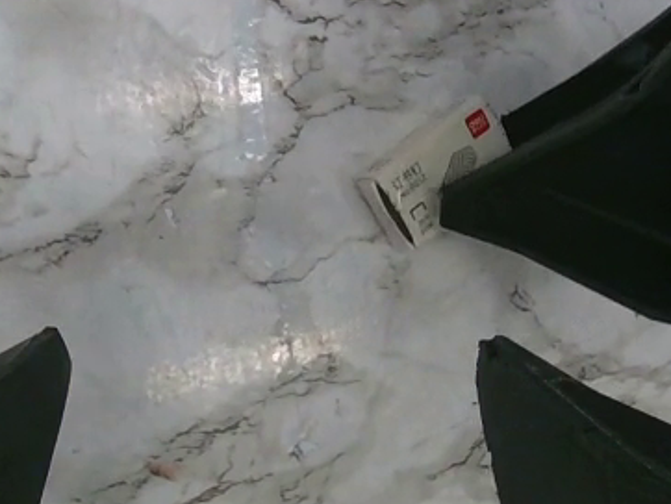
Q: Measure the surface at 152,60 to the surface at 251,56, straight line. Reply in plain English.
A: The straight-line distance between the surface at 152,60 and the surface at 251,56 is 3.3 centimetres.
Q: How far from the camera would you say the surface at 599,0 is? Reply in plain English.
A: The surface at 599,0 sits 30.8 centimetres from the camera.
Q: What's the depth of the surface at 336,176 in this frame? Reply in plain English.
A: The picture puts the surface at 336,176 at a depth of 25.7 centimetres.
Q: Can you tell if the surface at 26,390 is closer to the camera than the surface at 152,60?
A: Yes
